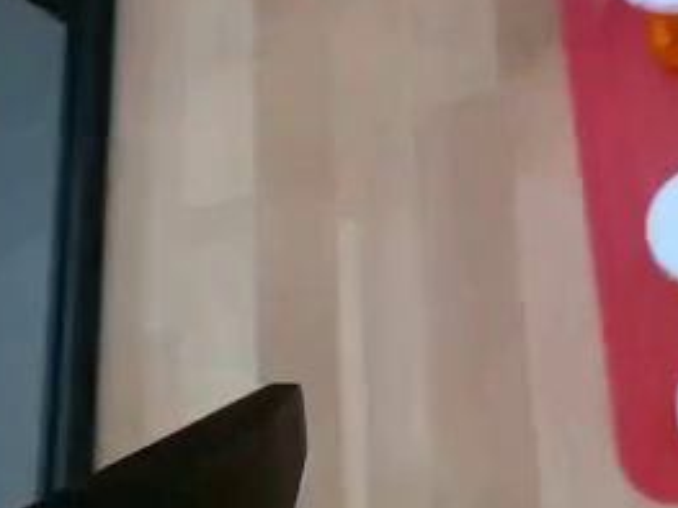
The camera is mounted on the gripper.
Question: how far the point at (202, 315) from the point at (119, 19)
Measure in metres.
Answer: 0.207 metres

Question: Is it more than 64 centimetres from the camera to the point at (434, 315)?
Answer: no

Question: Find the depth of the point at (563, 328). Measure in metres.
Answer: 0.362 metres

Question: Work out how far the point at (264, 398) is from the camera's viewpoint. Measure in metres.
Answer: 0.104 metres

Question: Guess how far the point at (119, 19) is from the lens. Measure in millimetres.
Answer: 540 millimetres

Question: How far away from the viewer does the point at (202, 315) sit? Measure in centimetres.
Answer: 45.0 centimetres

